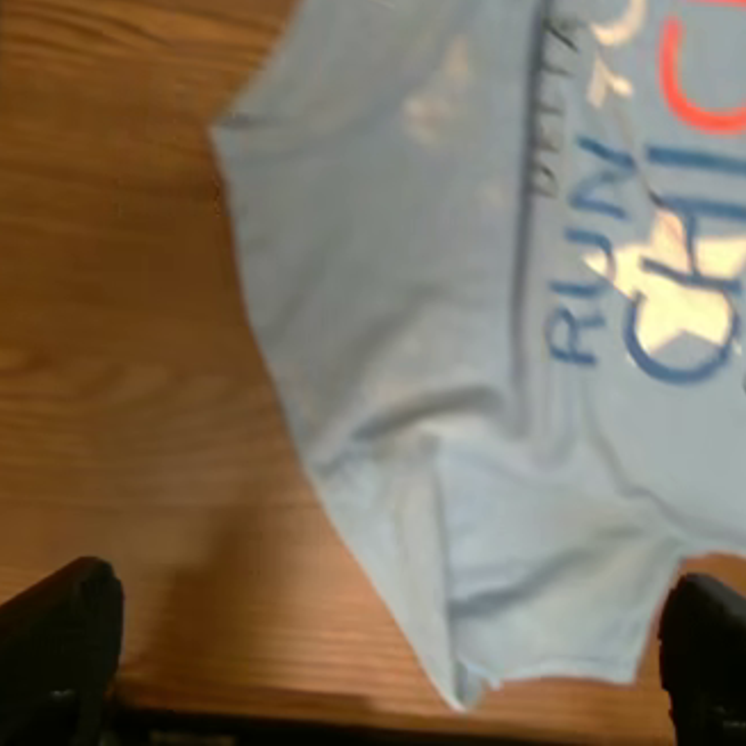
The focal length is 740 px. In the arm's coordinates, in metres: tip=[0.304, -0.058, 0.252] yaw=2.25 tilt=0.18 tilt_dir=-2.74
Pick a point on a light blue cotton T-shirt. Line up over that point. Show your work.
Light blue cotton T-shirt: pixel (676, 179)
Spot straight below the gripper: (367, 256)
Offset right in the image ≈ 0.141 m
Offset up in the image ≈ 0.036 m
Image right, in the arm's axes = (cos(yaw), sin(yaw)) = (cos(2.25), sin(2.25)) = (-0.628, 0.778)
Image up, in the arm's axes = (-sin(yaw), cos(yaw)) = (-0.778, -0.628)
Move = offset right × image right + offset up × image up = 0.141 × (-0.628, 0.778) + 0.036 × (-0.778, -0.628) = (-0.117, 0.087) m
New position = tip + move = (0.304, -0.058) + (-0.117, 0.087) = (0.187, 0.029) m
Length of the move = √((-0.117)² + 0.087²) = 0.146 m
Lined up to begin with (within 0.02 m)? 0.146 ≥ 0.02, so no
